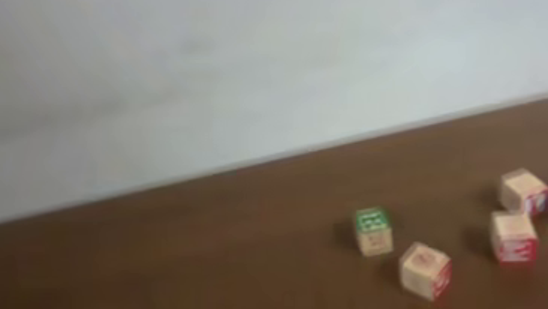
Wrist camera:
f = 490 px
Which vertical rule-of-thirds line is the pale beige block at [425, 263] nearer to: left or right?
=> right
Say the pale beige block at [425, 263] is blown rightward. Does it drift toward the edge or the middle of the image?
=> the edge
